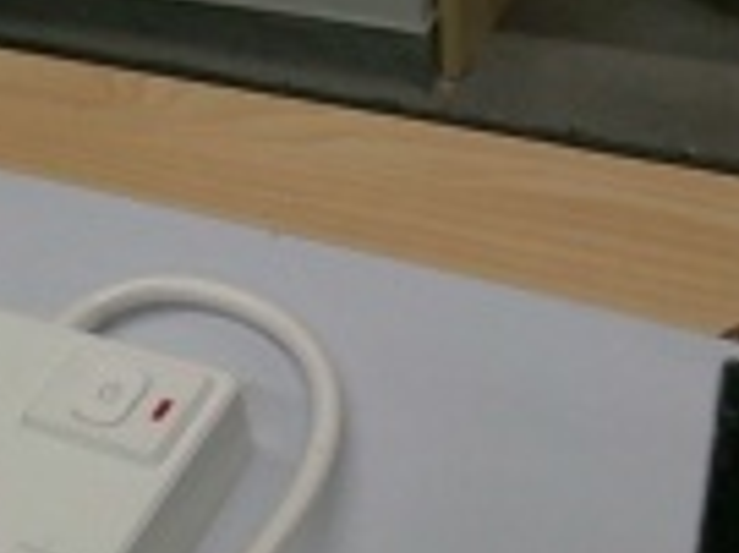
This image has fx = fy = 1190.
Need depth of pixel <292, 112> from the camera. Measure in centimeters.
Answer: around 44.6 centimeters
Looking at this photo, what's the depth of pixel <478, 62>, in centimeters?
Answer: around 158.6 centimeters
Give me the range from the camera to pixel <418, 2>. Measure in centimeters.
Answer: around 150.5 centimeters
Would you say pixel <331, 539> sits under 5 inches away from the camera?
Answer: nope
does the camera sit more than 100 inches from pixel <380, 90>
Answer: nope
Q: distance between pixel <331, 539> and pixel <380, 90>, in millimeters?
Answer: around 1307 millimeters
